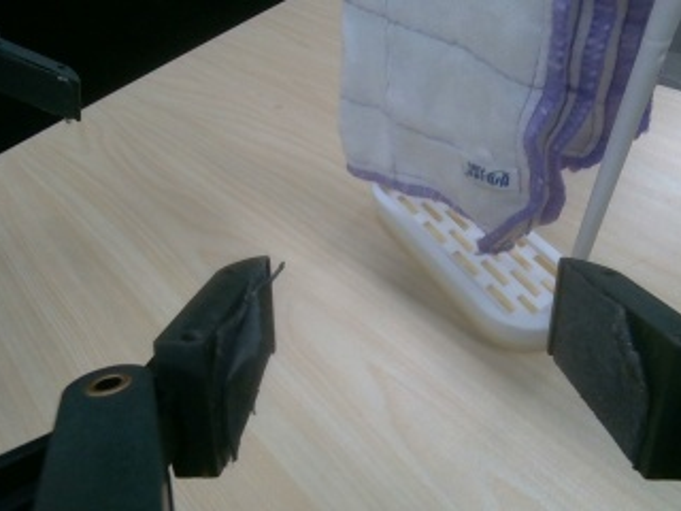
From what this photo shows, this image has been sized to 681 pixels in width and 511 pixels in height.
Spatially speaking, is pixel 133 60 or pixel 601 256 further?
pixel 133 60

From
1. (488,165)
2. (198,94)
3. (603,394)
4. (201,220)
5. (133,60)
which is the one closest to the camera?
(603,394)

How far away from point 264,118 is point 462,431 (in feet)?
1.070

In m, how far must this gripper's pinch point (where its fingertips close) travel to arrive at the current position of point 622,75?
0.105

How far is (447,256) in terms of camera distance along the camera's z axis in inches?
10.56

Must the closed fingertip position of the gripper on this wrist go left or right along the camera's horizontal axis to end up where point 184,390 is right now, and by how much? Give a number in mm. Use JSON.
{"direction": "left", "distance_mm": 39}

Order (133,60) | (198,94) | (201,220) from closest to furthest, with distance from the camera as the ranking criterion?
1. (201,220)
2. (198,94)
3. (133,60)

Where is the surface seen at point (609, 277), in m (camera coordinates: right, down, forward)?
(0.051, 0.004, 0.084)

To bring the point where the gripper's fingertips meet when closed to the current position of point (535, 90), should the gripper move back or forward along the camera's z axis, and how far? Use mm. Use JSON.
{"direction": "forward", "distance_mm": 37}

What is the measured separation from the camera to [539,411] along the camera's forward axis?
8.90 inches

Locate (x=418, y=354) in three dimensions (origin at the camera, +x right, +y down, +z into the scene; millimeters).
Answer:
(44, 56, 259)

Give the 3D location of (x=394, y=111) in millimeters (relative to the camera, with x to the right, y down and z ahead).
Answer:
(26, -68, 218)

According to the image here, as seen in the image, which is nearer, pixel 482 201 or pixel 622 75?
pixel 622 75

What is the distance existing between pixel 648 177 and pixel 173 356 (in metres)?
0.346

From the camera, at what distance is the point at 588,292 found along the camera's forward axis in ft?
0.276

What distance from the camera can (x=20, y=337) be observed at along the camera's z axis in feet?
1.054

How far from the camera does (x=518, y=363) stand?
0.244 meters

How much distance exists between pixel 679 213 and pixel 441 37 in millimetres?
218

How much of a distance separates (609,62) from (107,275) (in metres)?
0.333

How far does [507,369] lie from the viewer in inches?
9.58

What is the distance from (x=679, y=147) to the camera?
1.049 feet

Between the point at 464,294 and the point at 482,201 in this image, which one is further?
the point at 464,294

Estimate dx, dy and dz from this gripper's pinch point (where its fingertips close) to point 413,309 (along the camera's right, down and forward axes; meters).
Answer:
(0.029, 0.026, 0.166)

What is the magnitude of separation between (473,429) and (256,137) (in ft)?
1.000

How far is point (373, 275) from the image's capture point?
0.299 m

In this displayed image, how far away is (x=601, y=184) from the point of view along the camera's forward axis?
0.543 ft

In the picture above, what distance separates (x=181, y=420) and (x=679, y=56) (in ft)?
6.055
